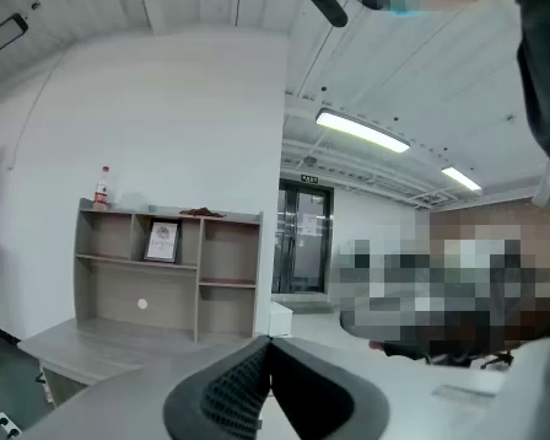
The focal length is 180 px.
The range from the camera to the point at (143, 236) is 77 cm.
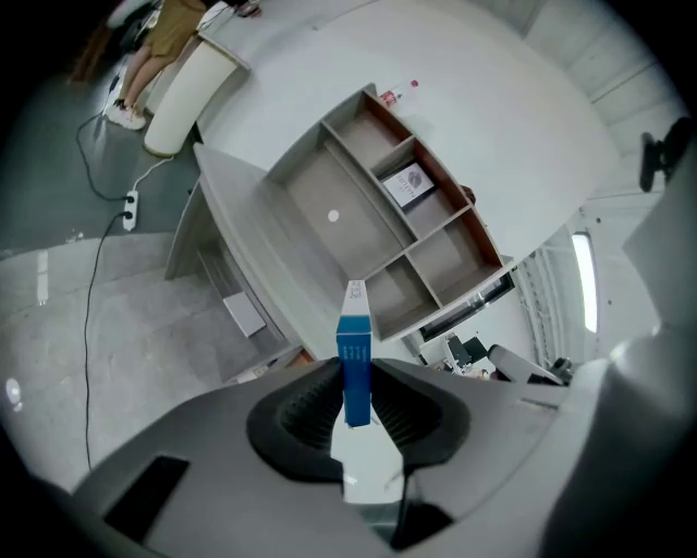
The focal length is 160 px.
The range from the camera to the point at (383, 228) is 67 cm.
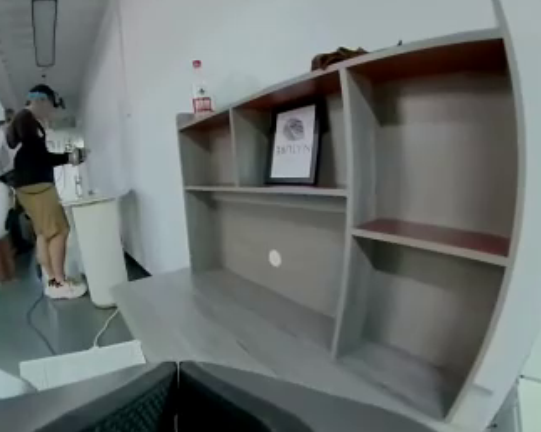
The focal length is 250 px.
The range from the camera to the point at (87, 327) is 115 cm.
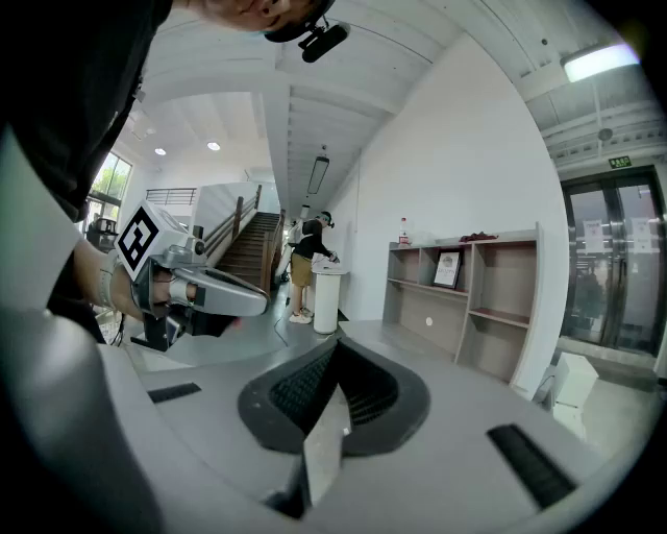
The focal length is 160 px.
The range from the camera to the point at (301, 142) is 207 cm.
